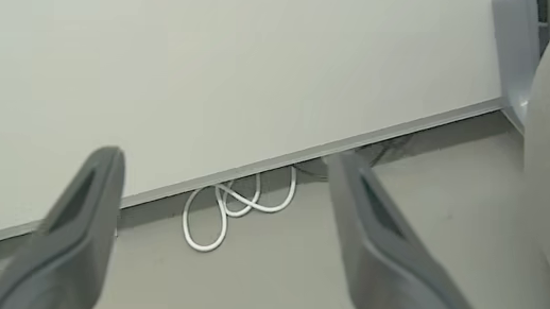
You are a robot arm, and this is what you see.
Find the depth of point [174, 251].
0.819 meters
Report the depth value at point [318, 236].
0.760 meters
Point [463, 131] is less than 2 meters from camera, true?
Yes
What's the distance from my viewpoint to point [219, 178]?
0.816 meters
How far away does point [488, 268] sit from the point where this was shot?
0.641 meters
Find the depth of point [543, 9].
0.686 meters
